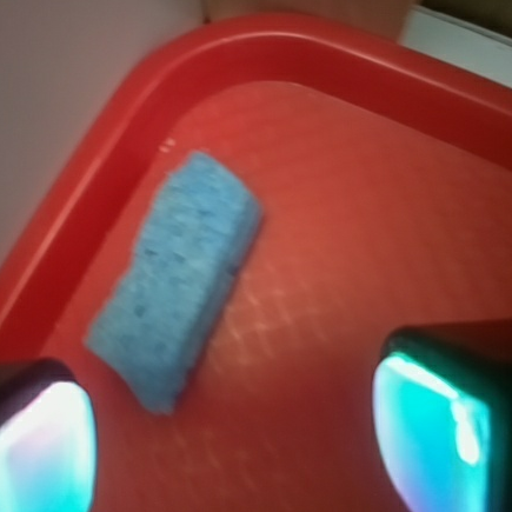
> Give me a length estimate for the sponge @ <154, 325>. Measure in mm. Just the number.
63
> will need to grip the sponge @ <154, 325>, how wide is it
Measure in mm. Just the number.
27
